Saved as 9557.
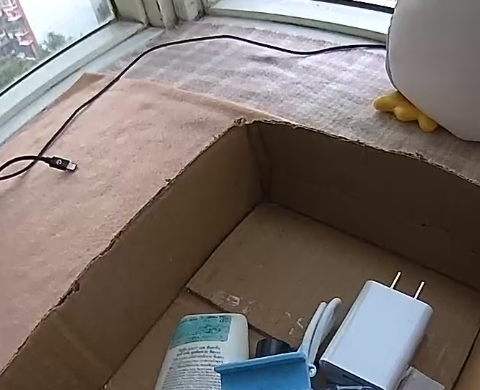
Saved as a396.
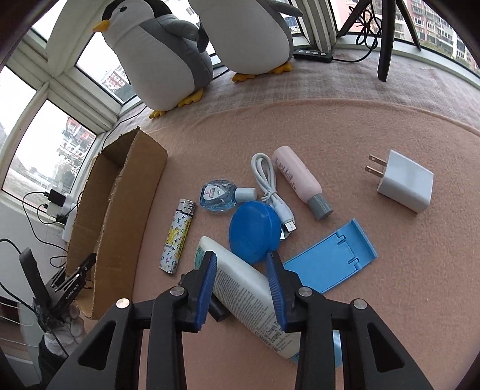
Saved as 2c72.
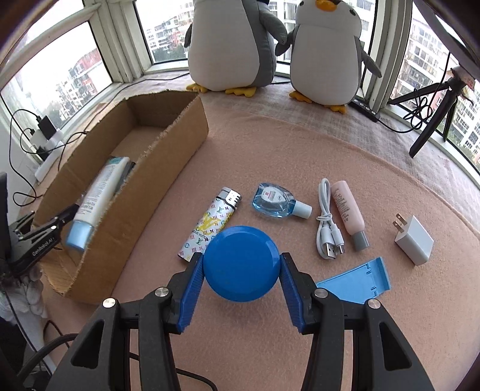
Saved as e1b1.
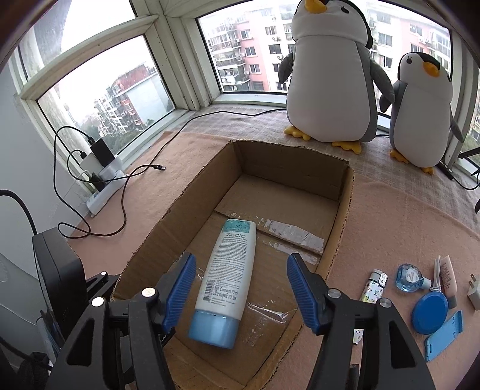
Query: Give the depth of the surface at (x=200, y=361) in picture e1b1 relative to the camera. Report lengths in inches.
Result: ~5.4in
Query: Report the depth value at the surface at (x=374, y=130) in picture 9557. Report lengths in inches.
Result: ~13.0in
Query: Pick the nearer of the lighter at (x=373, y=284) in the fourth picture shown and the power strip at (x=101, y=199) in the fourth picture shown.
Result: the lighter
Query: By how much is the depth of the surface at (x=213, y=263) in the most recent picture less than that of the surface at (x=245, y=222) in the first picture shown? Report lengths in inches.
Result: 3.5in
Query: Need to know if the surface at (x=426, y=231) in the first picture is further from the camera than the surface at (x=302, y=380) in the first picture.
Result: yes
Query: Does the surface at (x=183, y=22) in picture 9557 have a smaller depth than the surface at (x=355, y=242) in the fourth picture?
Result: no
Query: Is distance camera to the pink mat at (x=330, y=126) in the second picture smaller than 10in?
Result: yes
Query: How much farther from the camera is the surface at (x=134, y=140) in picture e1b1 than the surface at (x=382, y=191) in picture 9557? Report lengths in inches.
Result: 9.4in
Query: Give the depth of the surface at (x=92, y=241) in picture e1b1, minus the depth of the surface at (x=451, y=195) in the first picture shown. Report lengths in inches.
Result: 3.9in
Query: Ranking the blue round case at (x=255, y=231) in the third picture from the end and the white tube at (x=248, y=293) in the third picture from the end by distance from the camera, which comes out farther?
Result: the blue round case
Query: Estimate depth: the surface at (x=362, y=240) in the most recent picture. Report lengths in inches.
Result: ~7.2in
